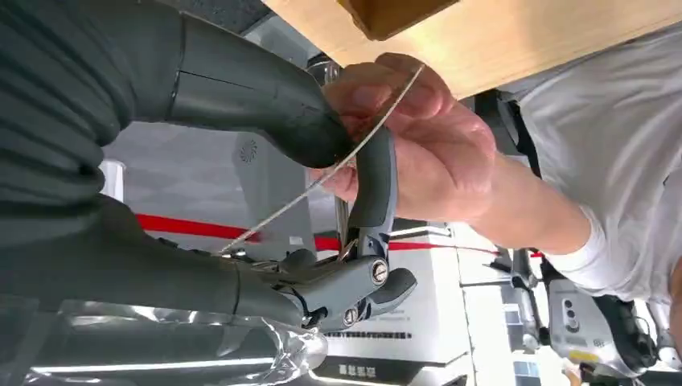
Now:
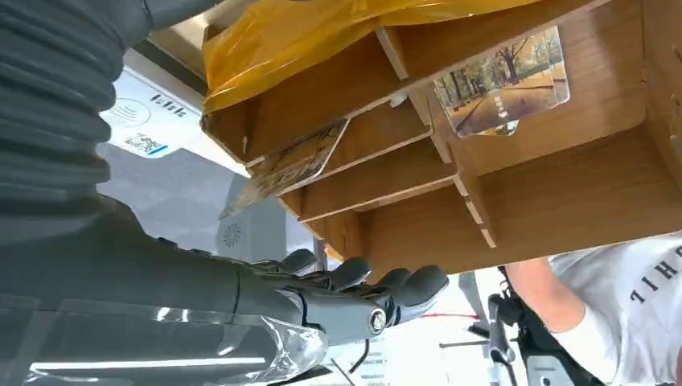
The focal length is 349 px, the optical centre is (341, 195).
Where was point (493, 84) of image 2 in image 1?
out of view
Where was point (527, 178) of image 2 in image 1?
out of view
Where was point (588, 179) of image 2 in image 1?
out of view
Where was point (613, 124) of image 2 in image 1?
out of view
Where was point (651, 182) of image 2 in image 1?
out of view
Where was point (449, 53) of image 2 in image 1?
out of view
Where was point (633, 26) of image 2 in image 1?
out of view
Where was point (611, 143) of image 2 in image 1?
out of view
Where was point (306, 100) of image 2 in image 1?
out of view
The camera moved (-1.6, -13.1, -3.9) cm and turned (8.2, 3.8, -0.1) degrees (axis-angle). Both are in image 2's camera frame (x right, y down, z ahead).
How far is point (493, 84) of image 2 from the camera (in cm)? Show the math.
In image 1: out of view, so can't triangulate
Depth: about 17.9 cm
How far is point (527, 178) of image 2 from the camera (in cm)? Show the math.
In image 1: out of view, so can't triangulate
Depth: about 21.4 cm
